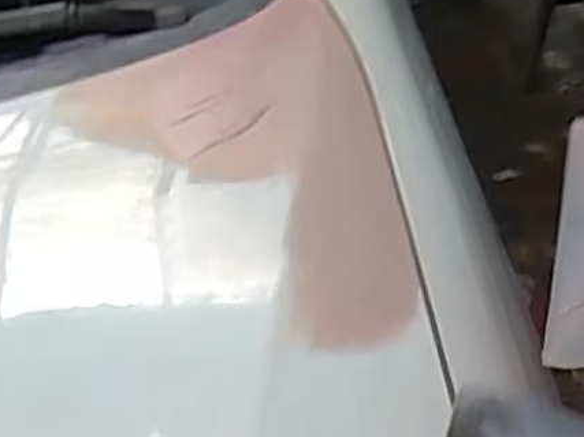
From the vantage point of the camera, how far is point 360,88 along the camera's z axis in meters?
0.782

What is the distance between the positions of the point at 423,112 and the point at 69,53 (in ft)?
1.940

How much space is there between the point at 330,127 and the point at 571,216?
0.303m

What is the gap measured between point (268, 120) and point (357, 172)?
0.088 m

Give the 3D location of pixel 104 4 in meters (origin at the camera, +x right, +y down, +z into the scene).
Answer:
(-0.165, -0.190, 0.827)

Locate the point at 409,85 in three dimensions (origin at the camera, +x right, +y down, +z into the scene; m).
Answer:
(0.160, -0.180, 1.209)

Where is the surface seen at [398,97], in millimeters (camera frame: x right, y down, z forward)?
(145, -164, 1211)

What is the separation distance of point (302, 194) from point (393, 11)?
0.480 m

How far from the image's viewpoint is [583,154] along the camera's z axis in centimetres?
49.3

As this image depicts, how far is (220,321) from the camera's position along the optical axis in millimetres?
767

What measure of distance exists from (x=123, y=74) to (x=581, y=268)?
0.437 m

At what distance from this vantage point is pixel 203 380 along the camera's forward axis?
807 mm

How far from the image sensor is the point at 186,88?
73.6 cm

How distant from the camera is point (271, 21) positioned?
80.3cm

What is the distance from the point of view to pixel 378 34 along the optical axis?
1.118 m

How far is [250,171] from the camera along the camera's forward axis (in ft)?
2.275

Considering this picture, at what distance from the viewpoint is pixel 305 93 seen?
2.541ft

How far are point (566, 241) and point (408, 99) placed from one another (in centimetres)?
76.7
